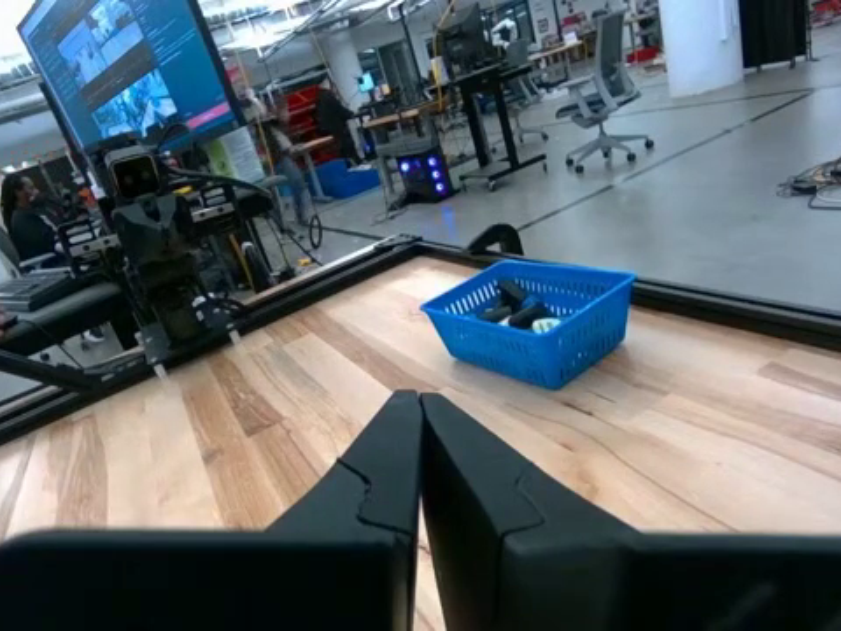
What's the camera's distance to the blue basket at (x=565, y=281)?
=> 51.4cm.
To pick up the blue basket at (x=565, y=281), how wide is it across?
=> 16.8cm.
